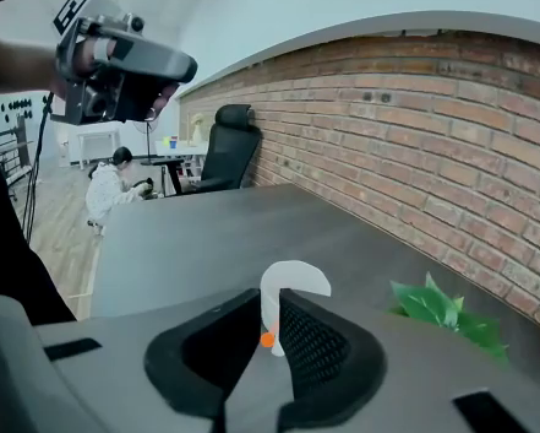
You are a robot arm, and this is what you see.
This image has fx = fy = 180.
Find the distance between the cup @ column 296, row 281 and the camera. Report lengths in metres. 0.291
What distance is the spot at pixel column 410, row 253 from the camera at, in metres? 0.492
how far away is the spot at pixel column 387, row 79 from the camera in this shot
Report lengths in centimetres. 45.9
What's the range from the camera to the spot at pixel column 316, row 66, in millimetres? 666
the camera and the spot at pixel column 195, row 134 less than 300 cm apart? yes
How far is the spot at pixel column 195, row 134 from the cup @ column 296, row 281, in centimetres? 200.0
